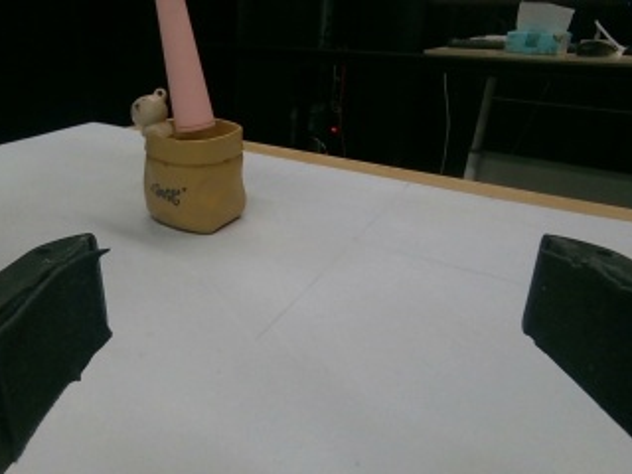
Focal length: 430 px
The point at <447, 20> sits 167.0 cm from the camera.
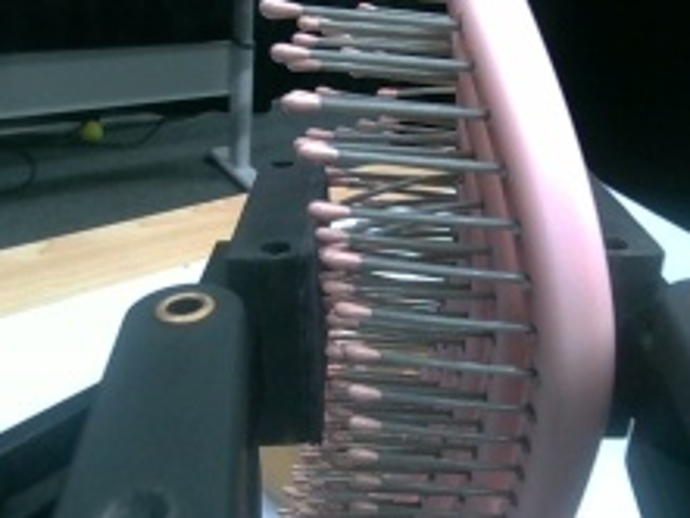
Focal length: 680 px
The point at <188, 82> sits 183.2 cm from the camera.
